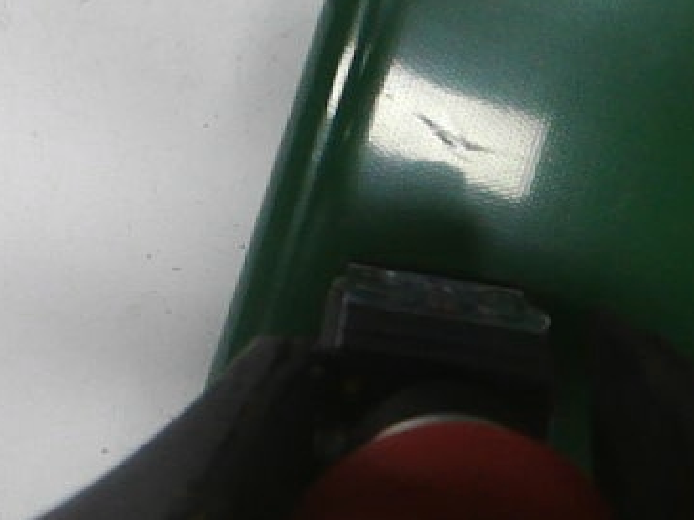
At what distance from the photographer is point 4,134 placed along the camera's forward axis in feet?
0.768

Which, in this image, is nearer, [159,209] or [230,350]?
[230,350]

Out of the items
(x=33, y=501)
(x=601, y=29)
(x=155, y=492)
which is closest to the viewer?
(x=155, y=492)

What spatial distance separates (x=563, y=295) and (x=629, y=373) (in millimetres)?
63

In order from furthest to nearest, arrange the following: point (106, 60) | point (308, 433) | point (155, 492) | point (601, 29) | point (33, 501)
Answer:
point (33, 501)
point (106, 60)
point (601, 29)
point (308, 433)
point (155, 492)

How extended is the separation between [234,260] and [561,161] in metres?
0.101

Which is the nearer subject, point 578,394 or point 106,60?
point 578,394

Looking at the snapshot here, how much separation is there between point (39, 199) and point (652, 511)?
7.03 inches

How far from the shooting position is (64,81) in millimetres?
232

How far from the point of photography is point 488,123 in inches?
6.65

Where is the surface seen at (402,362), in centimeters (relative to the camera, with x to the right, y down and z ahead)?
(0.8, 1.4, 12.8)

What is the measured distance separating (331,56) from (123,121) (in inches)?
3.28

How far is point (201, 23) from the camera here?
23.0 cm

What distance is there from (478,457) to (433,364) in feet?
0.085

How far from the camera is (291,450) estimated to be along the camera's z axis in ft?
0.381

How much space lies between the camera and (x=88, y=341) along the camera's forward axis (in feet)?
0.807

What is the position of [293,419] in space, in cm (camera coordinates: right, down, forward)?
(-0.6, 1.9, 11.7)

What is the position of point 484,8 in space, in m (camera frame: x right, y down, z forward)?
(0.025, -0.045, 0.164)

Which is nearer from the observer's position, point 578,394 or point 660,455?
point 660,455

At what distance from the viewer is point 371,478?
0.103 m

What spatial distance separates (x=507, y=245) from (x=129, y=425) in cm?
12.3

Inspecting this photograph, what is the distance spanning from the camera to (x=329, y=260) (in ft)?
0.568

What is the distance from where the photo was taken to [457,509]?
0.334 feet
